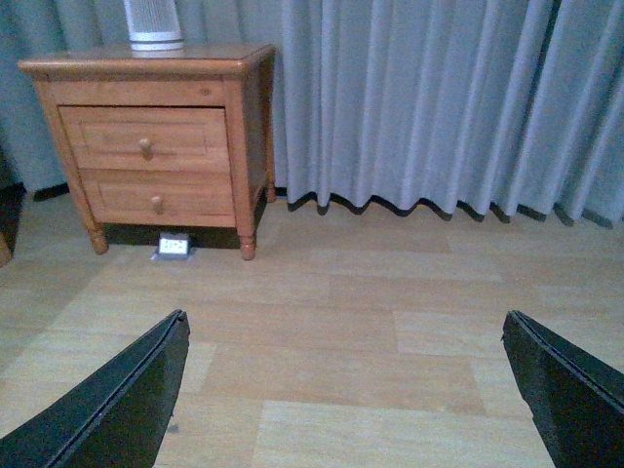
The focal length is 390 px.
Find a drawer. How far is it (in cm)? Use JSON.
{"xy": [143, 138], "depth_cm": 86.4}
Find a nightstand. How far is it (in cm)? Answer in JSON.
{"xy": [163, 136], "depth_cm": 85.8}
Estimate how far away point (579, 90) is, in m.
0.987
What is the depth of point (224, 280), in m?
0.987
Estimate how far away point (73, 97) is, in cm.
82.8
